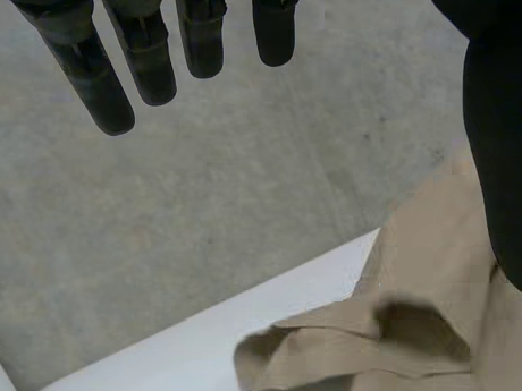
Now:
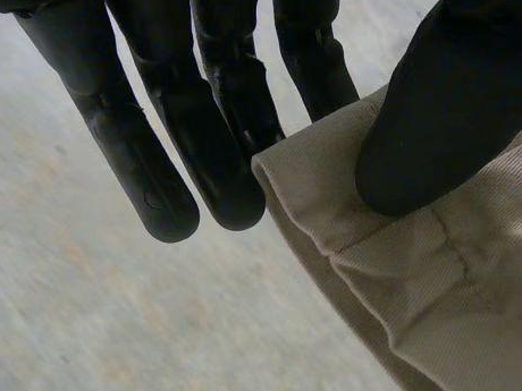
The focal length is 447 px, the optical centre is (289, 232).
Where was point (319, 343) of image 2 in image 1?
[216, 131]
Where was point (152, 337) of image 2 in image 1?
[44, 75]
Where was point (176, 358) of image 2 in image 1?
[66, 104]
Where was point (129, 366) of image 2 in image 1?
[14, 98]
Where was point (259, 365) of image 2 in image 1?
[151, 135]
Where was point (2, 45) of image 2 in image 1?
out of view
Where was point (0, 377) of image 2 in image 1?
out of view
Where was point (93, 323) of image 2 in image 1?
out of view
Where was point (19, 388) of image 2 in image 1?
out of view
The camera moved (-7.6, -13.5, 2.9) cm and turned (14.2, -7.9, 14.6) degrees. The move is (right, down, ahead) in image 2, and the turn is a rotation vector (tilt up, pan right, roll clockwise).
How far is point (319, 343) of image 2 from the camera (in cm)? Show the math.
Match in image 1: (216, 131)
Lens distortion: small
Without the rotation = (216, 131) rotated by (-14.2, 7.9, -14.6) degrees = (270, 256)
Shift in y = 256 - 343 = -87 px
Pixels from centre = 256 - 232 = 24 px
Depth = (focal length * move down - pixels from centre * move ahead) / shift = (447 * (-13.5) - 24 * 2.9) / (-87) = (-6034.5 - 69.6) / (-87) = -6104.1 / (-87) = 70.2 cm
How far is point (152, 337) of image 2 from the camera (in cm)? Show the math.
Match in image 1: (44, 75)
Lens distortion: small
Without the rotation = (44, 75) rotated by (-14.2, 7.9, -14.6) degrees = (111, 248)
Shift in y = 248 - 337 = -89 px
Pixels from centre = 248 - 232 = 16 px
Depth = (focal length * move down - pixels from centre * move ahead) / shift = (447 * (-13.5) - 16 * 2.9) / (-89) = (-6034.5 - 46.4) / (-89) = -6080.9 / (-89) = 68.3 cm
